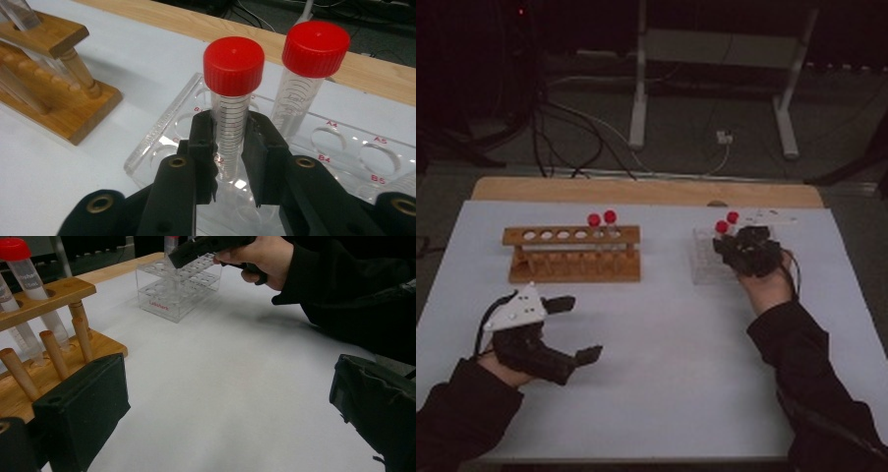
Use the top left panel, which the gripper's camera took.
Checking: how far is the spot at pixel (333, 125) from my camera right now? roughly 11.8 centimetres
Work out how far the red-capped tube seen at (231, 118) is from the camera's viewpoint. roughly 8.0 centimetres
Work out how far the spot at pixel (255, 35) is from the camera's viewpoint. roughly 33.0 centimetres
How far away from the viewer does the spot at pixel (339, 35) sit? roughly 7.3 centimetres
